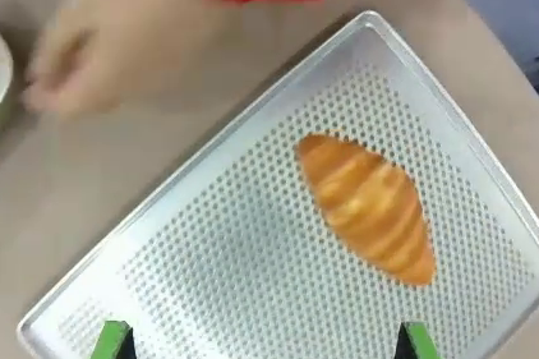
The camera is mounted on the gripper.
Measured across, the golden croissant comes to 70 mm.
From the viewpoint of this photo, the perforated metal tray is 367 mm away.
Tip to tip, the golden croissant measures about 147 mm.
